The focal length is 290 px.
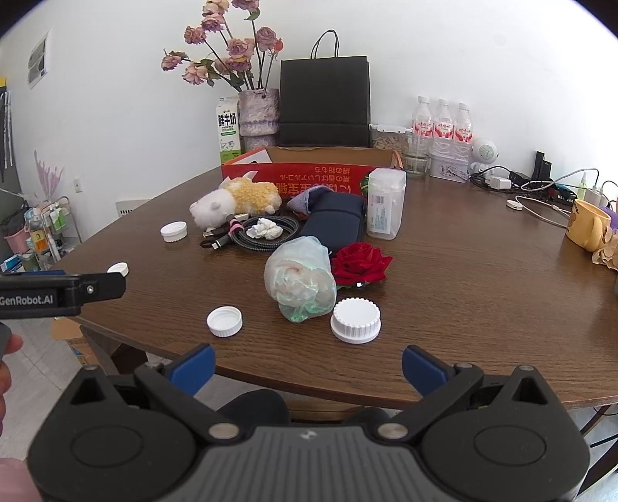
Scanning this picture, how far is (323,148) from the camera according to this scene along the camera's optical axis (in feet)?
2.107

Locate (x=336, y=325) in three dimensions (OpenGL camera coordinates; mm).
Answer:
(20, -37, -224)

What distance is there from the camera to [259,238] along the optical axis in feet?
1.230

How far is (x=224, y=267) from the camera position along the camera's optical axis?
1.051ft

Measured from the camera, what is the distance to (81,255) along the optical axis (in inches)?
14.72

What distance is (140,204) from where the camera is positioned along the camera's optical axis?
117.2 cm

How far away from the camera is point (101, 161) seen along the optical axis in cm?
109.6

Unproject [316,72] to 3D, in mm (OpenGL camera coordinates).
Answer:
(16, 567, -639)

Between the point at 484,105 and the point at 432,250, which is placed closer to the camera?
the point at 432,250

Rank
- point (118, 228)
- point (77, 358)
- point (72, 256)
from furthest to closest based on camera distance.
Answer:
point (77, 358), point (118, 228), point (72, 256)

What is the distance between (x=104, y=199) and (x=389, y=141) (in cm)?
143.0

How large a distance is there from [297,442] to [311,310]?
0.184 m

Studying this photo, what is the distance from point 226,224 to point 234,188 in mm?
59

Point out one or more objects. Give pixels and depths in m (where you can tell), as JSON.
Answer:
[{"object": "clear swab box", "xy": [386, 204]}, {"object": "red cardboard box", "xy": [309, 172], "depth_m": 0.464}, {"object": "yellow-white plush toy", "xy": [231, 199], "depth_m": 0.405}, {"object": "yellow mug", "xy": [587, 228]}, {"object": "coiled cable", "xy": [286, 226]}, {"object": "dark blue pouch", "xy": [336, 224], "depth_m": 0.335}]

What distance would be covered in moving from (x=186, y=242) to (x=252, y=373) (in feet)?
0.839

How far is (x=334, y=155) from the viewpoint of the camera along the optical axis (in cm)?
64.8

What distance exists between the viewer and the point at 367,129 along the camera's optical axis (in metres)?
0.687

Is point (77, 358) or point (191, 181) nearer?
point (191, 181)
